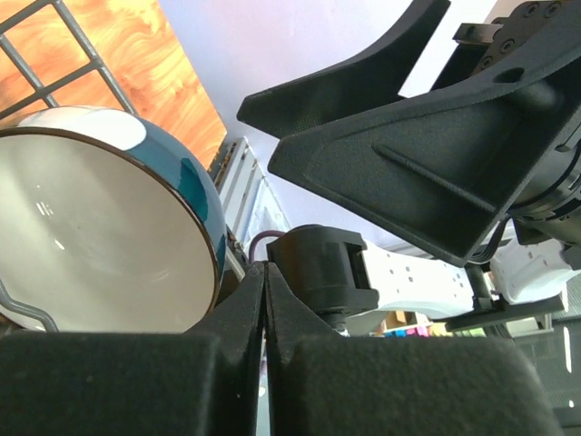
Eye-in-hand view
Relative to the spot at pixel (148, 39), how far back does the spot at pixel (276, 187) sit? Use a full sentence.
Along the depth axis, the spot at pixel (276, 187) lies beyond the spot at pixel (148, 39) by 25.9 centimetres.
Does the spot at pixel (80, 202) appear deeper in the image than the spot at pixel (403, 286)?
No.
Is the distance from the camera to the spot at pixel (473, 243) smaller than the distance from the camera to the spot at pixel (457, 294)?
Yes.
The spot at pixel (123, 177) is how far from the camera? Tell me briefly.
The spot at pixel (123, 177) sits 15.0 centimetres from the camera.
